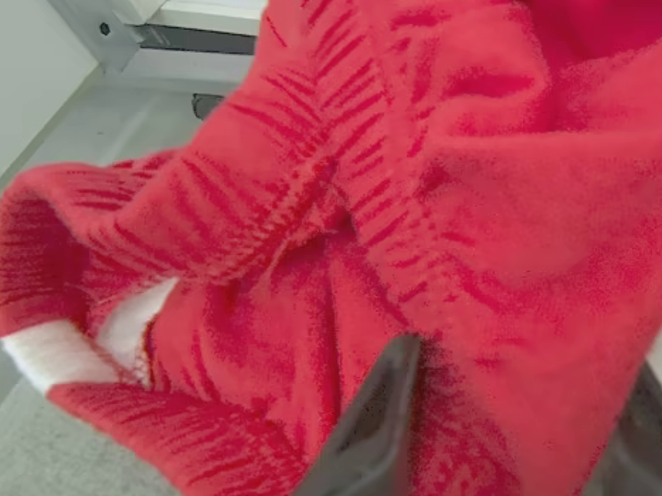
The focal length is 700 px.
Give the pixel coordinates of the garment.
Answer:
(512,148)

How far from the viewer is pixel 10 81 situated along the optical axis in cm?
72.0

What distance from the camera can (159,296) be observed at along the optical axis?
0.524 ft

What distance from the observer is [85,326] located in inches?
6.67

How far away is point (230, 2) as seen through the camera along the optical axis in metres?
0.737
